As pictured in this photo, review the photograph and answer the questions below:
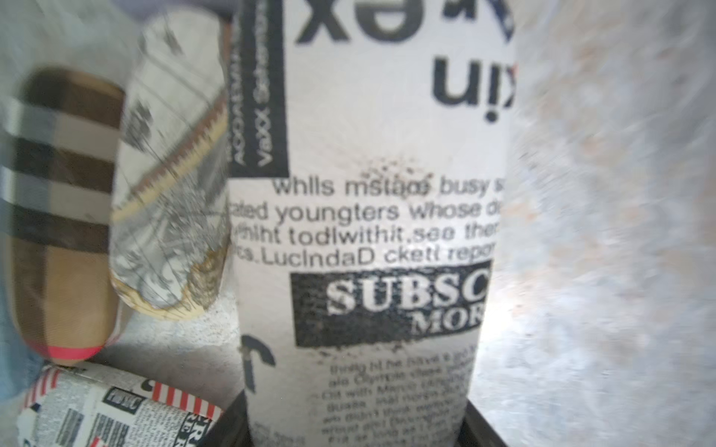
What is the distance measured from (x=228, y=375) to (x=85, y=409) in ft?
0.246

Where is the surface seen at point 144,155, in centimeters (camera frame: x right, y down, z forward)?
(-9.7, -3.6, 11.9)

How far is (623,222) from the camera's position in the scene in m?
0.146

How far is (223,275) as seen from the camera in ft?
0.531

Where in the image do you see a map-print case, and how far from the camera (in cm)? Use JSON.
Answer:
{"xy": [170, 194], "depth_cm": 12.3}

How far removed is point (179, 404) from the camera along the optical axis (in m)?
0.145

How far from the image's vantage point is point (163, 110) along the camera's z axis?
116 mm

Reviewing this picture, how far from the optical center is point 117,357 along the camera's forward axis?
0.570ft

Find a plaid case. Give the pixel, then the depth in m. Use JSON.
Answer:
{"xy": [58, 216], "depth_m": 0.128}

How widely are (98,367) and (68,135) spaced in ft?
0.435

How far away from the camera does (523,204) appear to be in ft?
0.485

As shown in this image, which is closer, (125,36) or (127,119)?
(127,119)

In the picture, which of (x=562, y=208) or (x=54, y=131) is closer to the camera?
(x=54, y=131)

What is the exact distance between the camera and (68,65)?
0.488ft

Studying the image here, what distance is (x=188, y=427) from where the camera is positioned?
0.138 m

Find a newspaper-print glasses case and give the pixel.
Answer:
(368, 216)

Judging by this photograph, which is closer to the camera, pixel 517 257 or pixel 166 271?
pixel 166 271

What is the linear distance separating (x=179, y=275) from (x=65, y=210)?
0.064 m

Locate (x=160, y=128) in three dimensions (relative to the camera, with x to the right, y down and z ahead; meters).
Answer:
(-0.088, -0.047, 0.117)

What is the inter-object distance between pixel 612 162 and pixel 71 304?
1.027 ft
